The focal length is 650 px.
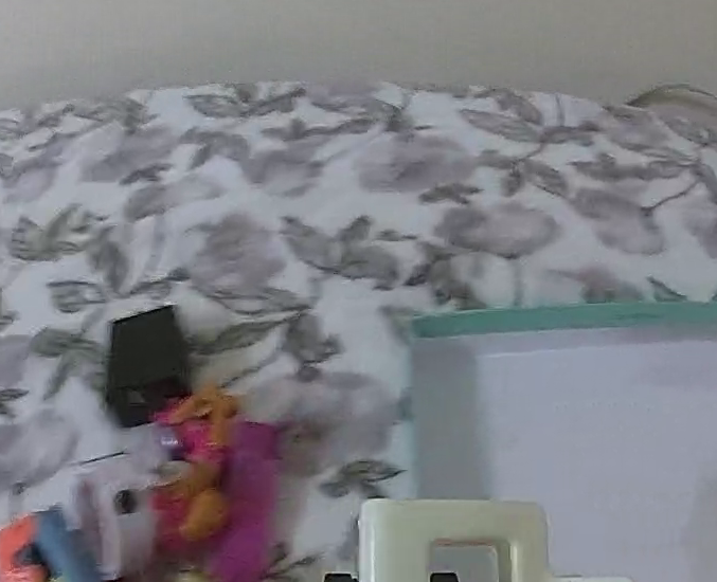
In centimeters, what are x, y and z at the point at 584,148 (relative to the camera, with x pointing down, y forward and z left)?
(-10.3, 42.5, -15.3)

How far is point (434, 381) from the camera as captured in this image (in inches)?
12.12

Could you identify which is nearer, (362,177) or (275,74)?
(362,177)

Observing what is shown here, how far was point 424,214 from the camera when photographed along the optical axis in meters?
0.388

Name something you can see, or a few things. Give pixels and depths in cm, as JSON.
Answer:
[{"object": "black box", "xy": [143, 365], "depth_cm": 30.1}]

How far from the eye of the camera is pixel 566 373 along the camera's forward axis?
30.7cm

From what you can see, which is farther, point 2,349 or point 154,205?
point 154,205

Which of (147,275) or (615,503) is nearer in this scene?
(615,503)

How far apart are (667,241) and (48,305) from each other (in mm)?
380

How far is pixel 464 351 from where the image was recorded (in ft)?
1.027

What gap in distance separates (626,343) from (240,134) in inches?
11.84

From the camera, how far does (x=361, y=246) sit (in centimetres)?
37.3

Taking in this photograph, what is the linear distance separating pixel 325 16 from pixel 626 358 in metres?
0.345

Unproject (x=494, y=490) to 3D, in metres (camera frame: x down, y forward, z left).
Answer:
(0.086, 0.270, -0.059)

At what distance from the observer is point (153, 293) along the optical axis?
1.206ft

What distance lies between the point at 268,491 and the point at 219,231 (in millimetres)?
182

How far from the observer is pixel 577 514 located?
0.259 meters

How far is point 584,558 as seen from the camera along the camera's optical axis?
0.246 metres
